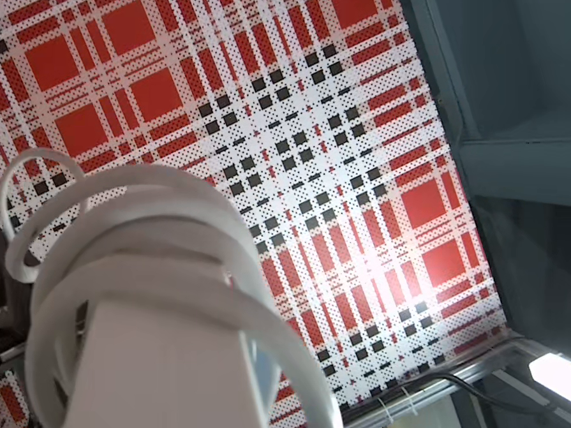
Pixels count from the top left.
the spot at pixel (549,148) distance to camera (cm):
271.3
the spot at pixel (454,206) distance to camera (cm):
91.7
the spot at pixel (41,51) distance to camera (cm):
62.8
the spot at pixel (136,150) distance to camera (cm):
70.1
